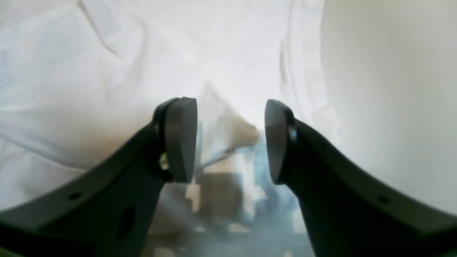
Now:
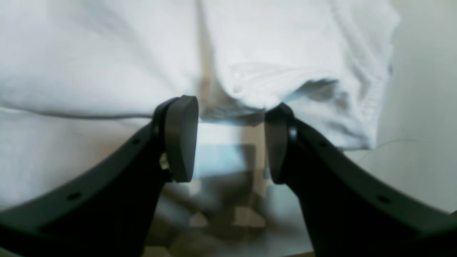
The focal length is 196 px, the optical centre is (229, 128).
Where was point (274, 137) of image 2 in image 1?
on the gripper
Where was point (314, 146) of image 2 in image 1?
on the gripper
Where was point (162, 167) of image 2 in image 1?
on the gripper
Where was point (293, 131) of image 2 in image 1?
on the gripper
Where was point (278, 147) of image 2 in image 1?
on the gripper
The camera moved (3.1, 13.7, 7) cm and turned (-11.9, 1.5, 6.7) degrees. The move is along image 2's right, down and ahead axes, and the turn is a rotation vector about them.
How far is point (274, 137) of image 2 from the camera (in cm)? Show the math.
Match in image 1: it moves with the camera, so can't triangulate
Estimated depth ≈ 9.3 cm
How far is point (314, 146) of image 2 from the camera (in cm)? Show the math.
Match in image 1: it moves with the camera, so can't triangulate
Estimated depth ≈ 7.4 cm
